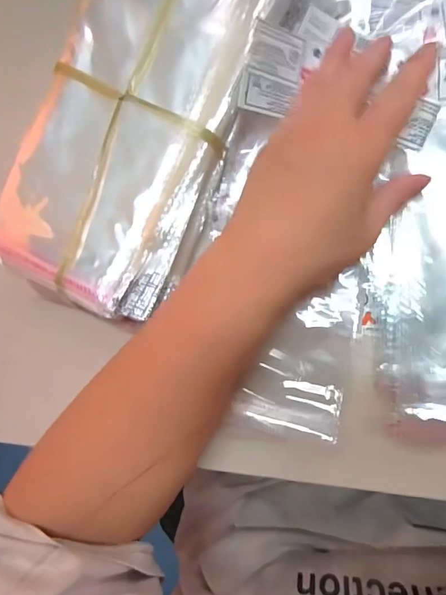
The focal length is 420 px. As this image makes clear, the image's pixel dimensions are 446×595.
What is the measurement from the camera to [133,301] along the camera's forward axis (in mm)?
266

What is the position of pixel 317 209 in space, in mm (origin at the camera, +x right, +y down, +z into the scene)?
(47, -43, 204)

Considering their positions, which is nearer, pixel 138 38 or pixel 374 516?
pixel 138 38

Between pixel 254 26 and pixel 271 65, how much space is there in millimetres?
22

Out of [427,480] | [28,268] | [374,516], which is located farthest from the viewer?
[374,516]

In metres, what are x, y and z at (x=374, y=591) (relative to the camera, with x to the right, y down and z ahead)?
(0.103, 0.200, 0.264)

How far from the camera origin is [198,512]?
0.41m

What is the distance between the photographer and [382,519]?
31.9cm

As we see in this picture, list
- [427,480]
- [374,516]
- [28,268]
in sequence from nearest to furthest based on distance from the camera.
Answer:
[427,480]
[28,268]
[374,516]

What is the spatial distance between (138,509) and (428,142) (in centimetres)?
28.5

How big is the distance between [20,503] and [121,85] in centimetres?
25.8

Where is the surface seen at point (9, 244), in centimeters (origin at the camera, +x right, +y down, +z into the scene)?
(-13.6, -3.3, 28.0)

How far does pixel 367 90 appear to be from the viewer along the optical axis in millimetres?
223

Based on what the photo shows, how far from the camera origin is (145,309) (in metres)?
0.27

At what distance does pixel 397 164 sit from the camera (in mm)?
259

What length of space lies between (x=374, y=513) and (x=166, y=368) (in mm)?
230

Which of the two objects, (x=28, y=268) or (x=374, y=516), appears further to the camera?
(x=374, y=516)

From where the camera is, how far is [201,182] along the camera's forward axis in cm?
27.2

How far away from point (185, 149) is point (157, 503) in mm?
219

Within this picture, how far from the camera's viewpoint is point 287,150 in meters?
0.22

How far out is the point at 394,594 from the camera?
0.859 feet

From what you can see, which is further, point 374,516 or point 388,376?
point 374,516

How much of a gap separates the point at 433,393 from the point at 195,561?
274 millimetres
